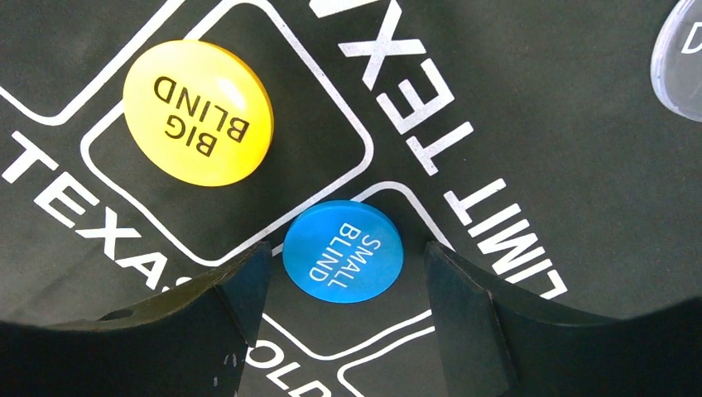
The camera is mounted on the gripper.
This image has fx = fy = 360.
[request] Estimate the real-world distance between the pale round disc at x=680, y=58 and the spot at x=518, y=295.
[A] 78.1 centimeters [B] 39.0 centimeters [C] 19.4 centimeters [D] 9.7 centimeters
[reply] [D] 9.7 centimeters
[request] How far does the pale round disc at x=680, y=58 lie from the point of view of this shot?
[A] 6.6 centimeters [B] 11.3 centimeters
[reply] [B] 11.3 centimeters
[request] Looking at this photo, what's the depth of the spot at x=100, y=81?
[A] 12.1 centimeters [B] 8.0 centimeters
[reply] [A] 12.1 centimeters
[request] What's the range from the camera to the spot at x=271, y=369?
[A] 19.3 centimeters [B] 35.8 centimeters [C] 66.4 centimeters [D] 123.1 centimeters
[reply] [A] 19.3 centimeters
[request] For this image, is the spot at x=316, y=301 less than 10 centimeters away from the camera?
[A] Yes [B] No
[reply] [B] No
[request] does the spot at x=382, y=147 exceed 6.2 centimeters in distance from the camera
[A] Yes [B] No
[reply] [A] Yes
